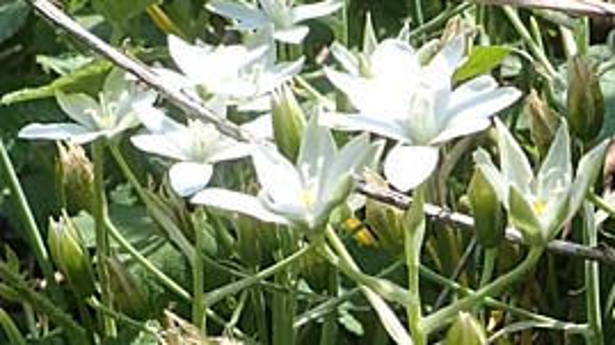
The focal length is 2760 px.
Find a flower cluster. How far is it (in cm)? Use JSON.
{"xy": [309, 149], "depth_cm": 53.6}
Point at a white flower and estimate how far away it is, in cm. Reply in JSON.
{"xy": [417, 106], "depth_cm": 53.5}
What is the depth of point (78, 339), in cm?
65.4
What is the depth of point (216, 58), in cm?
60.3
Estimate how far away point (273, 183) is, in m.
0.53
